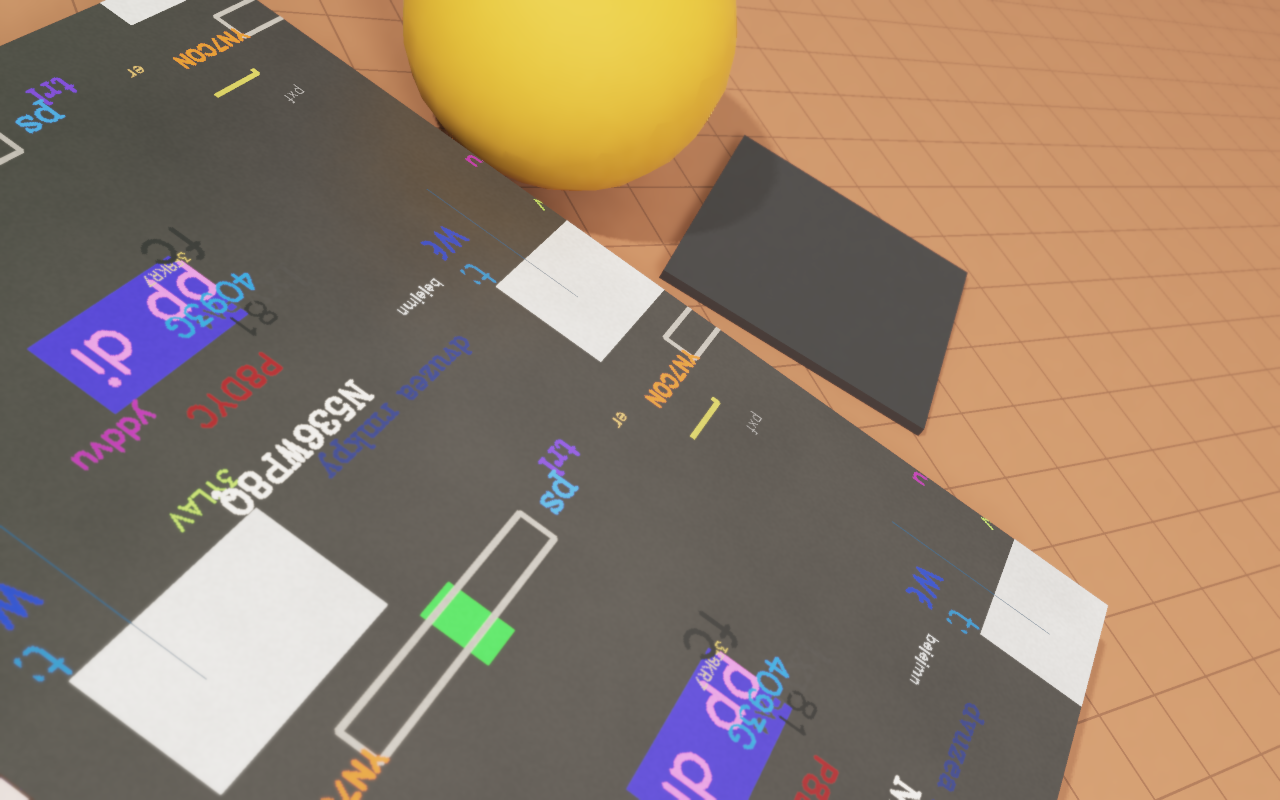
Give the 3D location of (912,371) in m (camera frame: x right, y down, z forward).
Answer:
(0.058, -0.006, 0.294)

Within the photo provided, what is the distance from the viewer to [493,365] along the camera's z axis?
0.221 meters

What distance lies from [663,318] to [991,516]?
8.2cm

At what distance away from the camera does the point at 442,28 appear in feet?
0.816

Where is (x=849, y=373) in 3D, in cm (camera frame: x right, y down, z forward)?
(4.3, -0.5, 28.4)

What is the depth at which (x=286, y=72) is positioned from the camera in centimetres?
24.6

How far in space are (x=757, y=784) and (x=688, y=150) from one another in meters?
0.168

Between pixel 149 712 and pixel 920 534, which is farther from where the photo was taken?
pixel 920 534

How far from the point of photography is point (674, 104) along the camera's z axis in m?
0.255

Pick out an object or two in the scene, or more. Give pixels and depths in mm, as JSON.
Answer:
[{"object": "tile", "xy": [822, 282], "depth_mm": 301}]

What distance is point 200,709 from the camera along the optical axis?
0.536 feet

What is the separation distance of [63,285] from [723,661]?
10.8 centimetres

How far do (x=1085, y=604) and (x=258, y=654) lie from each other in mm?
146

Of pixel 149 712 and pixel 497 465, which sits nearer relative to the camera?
pixel 149 712

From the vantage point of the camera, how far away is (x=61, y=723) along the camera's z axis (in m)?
0.156

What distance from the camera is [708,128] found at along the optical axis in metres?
0.326

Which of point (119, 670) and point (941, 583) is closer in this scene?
point (119, 670)

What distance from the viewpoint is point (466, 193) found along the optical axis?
24.6 cm
